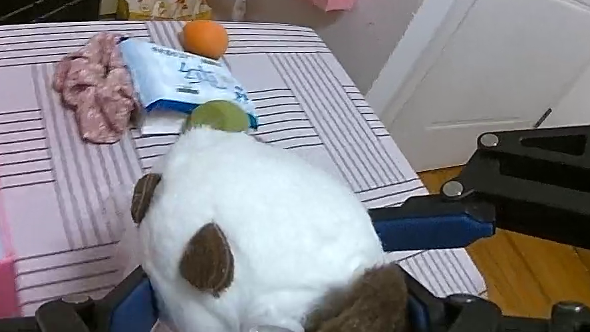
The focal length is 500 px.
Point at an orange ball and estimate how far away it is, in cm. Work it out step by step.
Pixel: (203, 38)
Opposite edges: (182, 32), (228, 44)
Span in pixels = √((228 − 182)² + (44 − 32)²) = 48 px
Actual span ≈ 5.0 cm
Distance = focal length × actual span / span in pixels = 500 × 5.0 / 48 = 52.1 cm
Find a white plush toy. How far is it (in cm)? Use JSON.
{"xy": [259, 234], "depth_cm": 12.7}
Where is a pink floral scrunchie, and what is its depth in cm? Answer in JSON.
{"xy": [92, 94], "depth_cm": 37.5}
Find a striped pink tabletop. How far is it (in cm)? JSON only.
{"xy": [312, 108], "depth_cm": 51.6}
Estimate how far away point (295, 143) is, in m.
0.471
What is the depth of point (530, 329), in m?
0.086
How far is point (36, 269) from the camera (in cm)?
30.3
